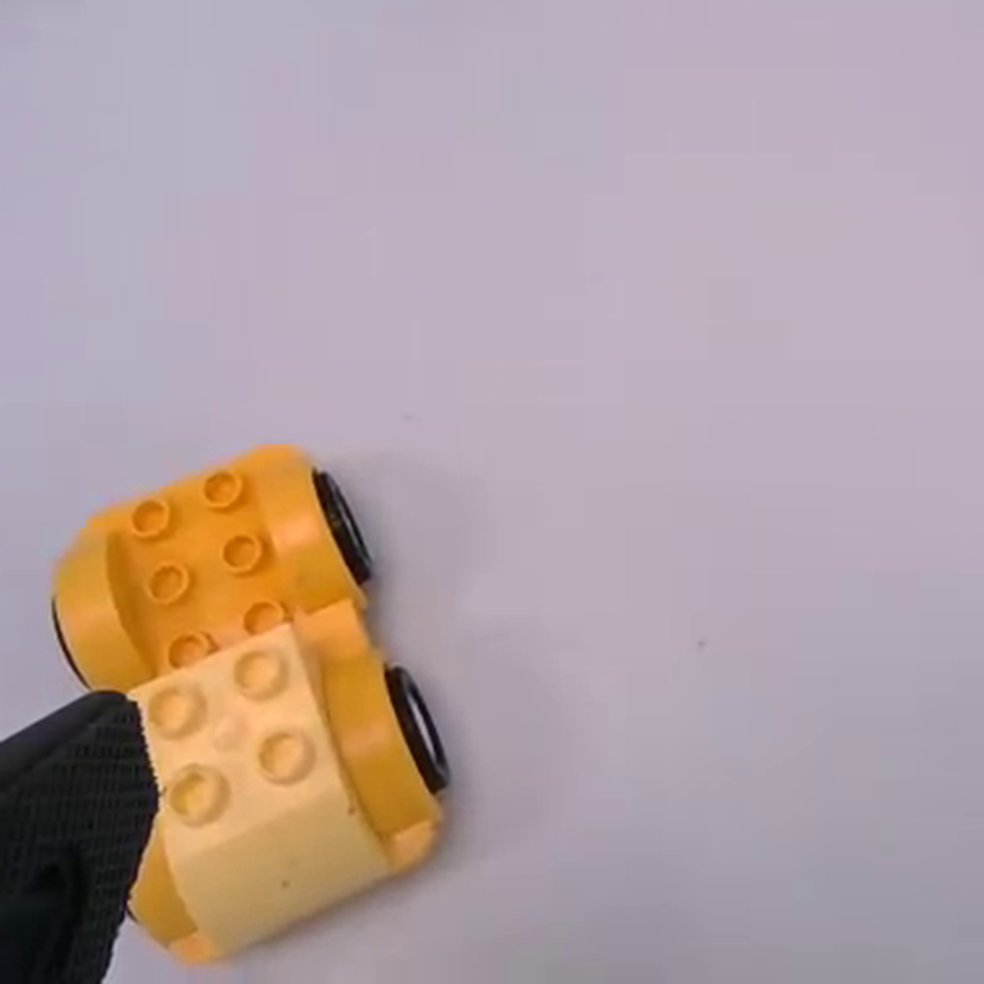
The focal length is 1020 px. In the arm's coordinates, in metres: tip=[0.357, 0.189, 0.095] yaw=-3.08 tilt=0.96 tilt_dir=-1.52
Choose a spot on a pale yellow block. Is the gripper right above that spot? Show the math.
Pale yellow block: pixel (268, 777)
Where the gripper would land: (628, 853)
Gap right in the picture ≈ -0.063 m
Gap up in the picture ≈ 0.008 m
Picture right, in the arm's axes = (cos(yaw), sin(yaw)) = (cos(-3.08), sin(-3.08)) = (-0.998, -0.062)
Picture up, in the arm's axes = (-sin(yaw), cos(yaw)) = (0.062, -0.998)
Move = gap right · picture right + gap up · picture up = -0.063 · (-0.998, -0.062) + 0.008 · (0.062, -0.998) = (0.063, -0.004) m
Goal = tip + move = (0.357, 0.189) + (0.063, -0.004) = (0.420, 0.185) m
Length of the move = √(0.063² + (-0.004)²) = 0.063 m
Lined up (within 0.02 m)? 0.063 ≥ 0.02, so no
